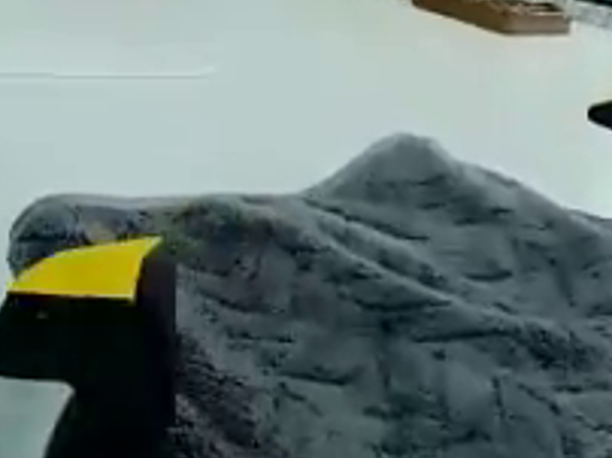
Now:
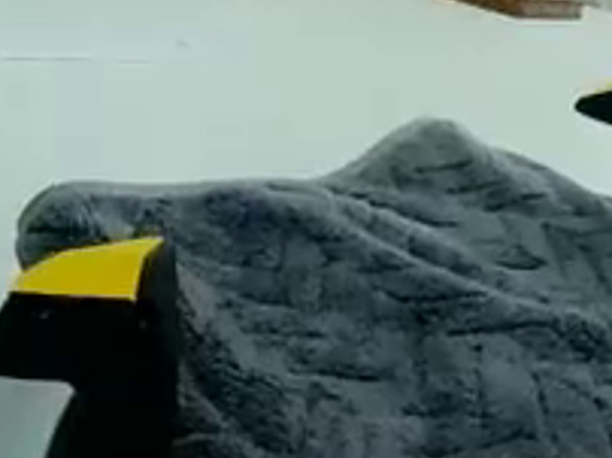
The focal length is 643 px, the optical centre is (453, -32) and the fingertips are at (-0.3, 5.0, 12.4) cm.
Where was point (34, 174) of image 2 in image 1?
[24, 187]
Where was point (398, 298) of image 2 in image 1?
[365, 306]
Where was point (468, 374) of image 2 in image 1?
[429, 379]
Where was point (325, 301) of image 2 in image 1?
[296, 308]
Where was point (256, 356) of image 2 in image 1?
[228, 358]
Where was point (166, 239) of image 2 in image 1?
[162, 240]
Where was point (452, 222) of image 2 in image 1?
[422, 236]
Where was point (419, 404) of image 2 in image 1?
[381, 406]
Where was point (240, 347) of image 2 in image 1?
[215, 349]
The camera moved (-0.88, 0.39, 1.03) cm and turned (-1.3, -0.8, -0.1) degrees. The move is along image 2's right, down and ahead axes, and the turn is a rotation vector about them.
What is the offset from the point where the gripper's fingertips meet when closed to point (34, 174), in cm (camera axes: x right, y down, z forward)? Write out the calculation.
Match in image 1: (24, 187)
Lens distortion: too large to triangulate
Estimated depth ~ 23.4 cm
Right of the camera ~ -18.9 cm
Down from the camera ~ 9.3 cm
From the fingertips = (right, down, depth) - fingertips = (-18.9, 9.3, 23.4) - (-0.3, 5.0, 12.4) = (-18.6, 4.3, 11.0) cm
Between the fingers? no
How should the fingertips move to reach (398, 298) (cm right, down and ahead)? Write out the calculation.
Match in image 1: (365, 306)
Lens distortion: too large to triangulate
Estimated depth ~ 17.5 cm
Right of the camera ~ -1.7 cm
Down from the camera ~ 10.0 cm
From the fingertips = (right, down, depth) - fingertips = (-1.7, 10.0, 17.5) - (-0.3, 5.0, 12.4) = (-1.4, 5.0, 5.1) cm
Between the fingers? no
